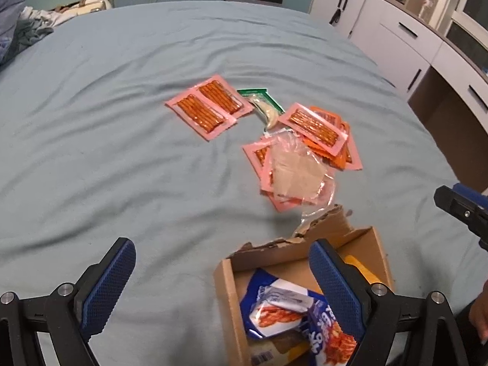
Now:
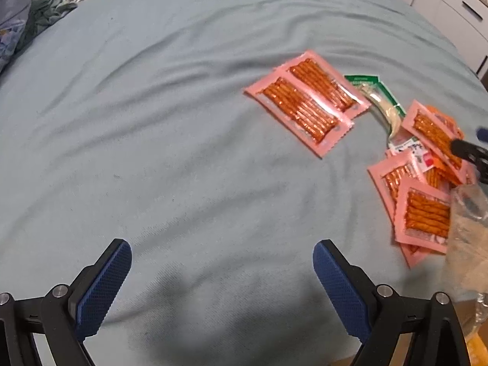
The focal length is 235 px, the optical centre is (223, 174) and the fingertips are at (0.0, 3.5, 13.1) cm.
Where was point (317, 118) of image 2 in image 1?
[210, 118]
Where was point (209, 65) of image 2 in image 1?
[145, 87]
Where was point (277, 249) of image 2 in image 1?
[171, 189]
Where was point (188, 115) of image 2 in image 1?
[127, 118]
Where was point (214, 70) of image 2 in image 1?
[148, 90]
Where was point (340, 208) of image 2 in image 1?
[218, 169]
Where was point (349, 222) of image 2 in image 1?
[224, 177]
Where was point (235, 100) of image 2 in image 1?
[158, 108]
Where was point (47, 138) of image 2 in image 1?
[33, 131]
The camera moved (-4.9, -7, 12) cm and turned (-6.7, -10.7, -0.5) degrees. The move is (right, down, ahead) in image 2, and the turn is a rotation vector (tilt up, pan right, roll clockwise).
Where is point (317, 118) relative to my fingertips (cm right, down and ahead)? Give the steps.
In image 1: (210, 118)
Lens distortion: too large to triangulate
Depth by eye ≈ 21.8 cm
Right of the camera ≈ 9.5 cm
Down from the camera ≈ -5.6 cm
Offset = (right, down, depth) - fingertips = (9.5, -5.6, 21.8) - (0.0, 3.5, 13.1) = (9.5, -9.1, 8.7) cm
Between the fingers? no
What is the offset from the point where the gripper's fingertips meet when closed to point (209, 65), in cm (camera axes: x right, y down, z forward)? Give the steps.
In image 1: (145, 87)
Lens distortion: too large to triangulate
Depth by eye ≈ 25.8 cm
Right of the camera ≈ -1.6 cm
Down from the camera ≈ -12.9 cm
Offset = (right, down, depth) - fingertips = (-1.6, -12.9, 25.8) - (0.0, 3.5, 13.1) = (-1.6, -16.4, 12.7) cm
Between the fingers? no
